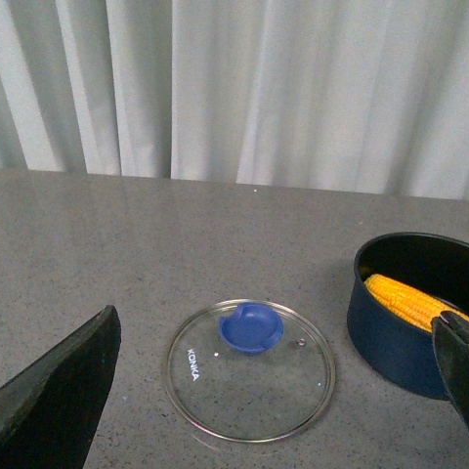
Work out how far left or right the corn is from the claw. Give it in mm.
Right 162 mm.
How far forward, along the gripper's axis, is the corn from the tips of the jaws? Give it in mm.
217 mm.
Is the lid seen at column 249, row 366 less than 400 mm from the gripper's fingertips?
Yes.
